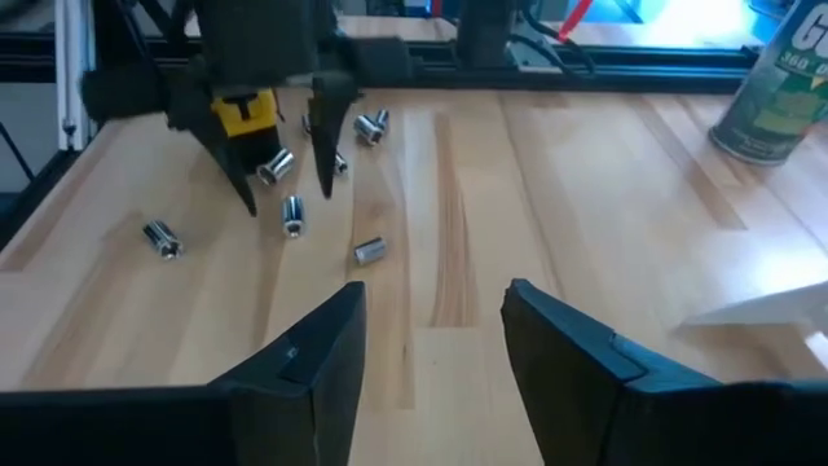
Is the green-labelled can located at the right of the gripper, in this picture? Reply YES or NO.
YES.

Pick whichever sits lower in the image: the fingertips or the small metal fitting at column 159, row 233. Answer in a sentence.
In the image, the fingertips appear lower than the small metal fitting at column 159, row 233.

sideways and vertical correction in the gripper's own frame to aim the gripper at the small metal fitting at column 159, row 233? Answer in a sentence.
Go 178 millimetres to the left and 44 millimetres down.

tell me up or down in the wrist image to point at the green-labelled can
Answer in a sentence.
The gripper should go up.

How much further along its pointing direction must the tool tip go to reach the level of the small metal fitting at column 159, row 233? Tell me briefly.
164 millimetres ahead.

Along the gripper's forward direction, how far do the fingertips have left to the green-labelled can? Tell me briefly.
262 millimetres from the fingertips.

